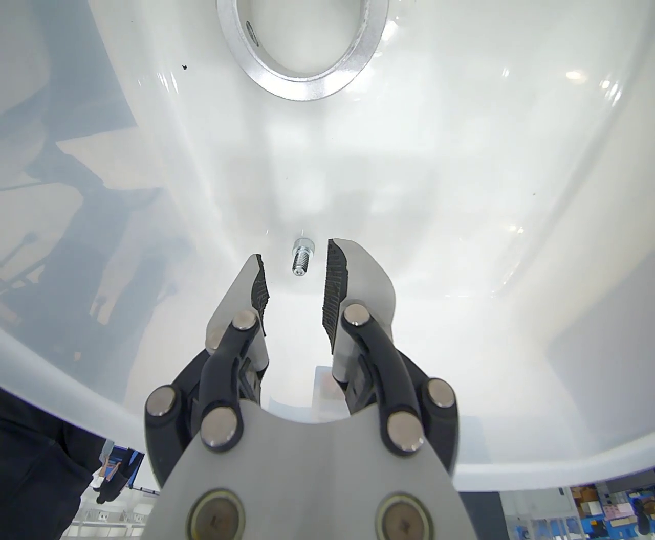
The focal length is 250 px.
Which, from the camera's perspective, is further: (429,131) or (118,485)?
(118,485)

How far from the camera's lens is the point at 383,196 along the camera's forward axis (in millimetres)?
118

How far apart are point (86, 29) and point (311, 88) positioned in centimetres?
8.4

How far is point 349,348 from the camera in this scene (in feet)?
0.26

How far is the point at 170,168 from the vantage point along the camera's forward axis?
4.58 inches

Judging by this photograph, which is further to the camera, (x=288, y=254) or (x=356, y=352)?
(x=288, y=254)

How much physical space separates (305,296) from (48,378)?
13.3 centimetres

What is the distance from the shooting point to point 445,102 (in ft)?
0.29

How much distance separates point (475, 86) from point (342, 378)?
0.381ft

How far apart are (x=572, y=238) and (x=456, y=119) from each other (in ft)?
0.34

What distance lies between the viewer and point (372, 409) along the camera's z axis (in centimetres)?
6.2

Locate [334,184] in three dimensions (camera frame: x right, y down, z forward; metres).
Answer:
(0.009, -0.037, 0.116)

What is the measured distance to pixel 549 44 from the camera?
0.07m

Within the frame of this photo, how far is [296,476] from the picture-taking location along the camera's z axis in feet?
0.16

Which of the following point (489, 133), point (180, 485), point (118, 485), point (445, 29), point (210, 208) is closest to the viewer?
point (180, 485)

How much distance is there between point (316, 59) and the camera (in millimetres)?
83

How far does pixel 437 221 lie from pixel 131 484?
6145mm

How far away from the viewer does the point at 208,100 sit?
0.10 m

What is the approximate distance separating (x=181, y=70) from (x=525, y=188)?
0.508 feet

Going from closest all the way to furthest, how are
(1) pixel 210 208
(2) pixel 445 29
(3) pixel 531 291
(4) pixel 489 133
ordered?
(2) pixel 445 29
(4) pixel 489 133
(1) pixel 210 208
(3) pixel 531 291

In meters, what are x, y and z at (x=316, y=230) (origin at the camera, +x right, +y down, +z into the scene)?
(0.001, -0.017, 0.136)

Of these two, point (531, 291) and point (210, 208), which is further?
point (531, 291)

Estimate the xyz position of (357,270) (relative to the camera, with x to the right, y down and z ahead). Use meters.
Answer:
(0.018, 0.003, 0.101)
